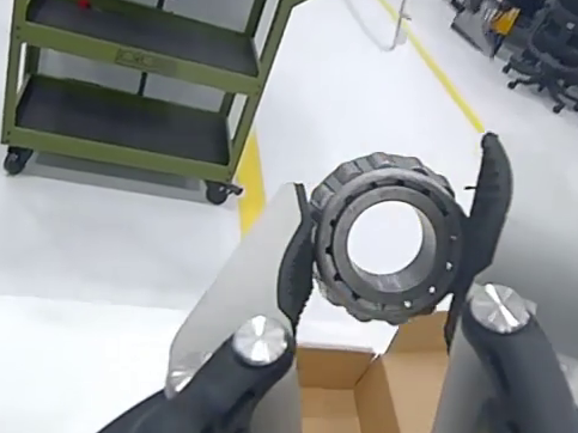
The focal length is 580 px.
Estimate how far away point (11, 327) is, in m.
0.591
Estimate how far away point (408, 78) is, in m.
3.382
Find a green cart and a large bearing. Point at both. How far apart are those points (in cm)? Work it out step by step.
Green cart: at (147, 13), depth ≈ 173.6 cm
Large bearing: at (371, 181), depth ≈ 12.9 cm
Difference across the image ≈ 82.9 cm
Depth difference = 173.6 − 12.9 = 160.7 cm
Total distance = √(difference across the image² + depth difference²) = √(82.9² + 160.7²) = 180.8 cm
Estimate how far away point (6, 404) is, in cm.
52.7
